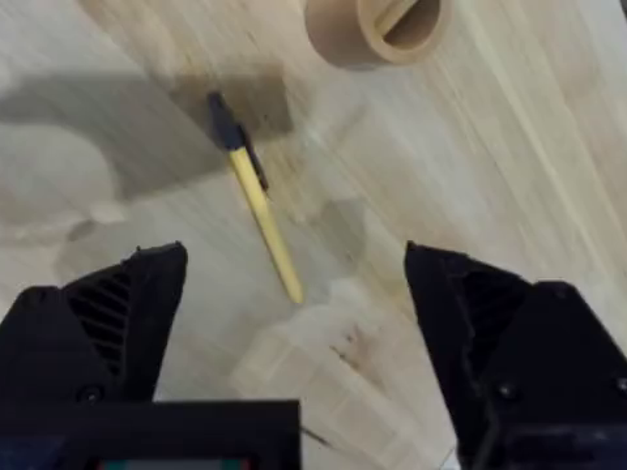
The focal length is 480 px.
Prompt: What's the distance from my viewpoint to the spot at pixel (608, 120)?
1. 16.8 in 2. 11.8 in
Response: 1

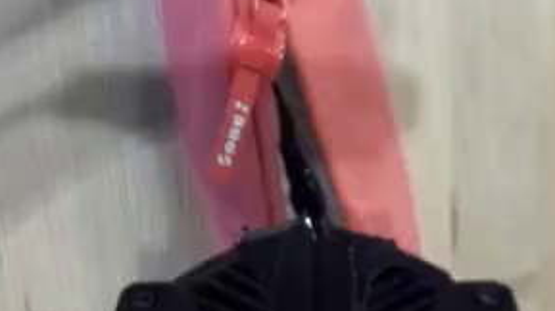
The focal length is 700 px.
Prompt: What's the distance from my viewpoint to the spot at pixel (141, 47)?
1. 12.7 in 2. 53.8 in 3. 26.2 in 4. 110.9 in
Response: 1

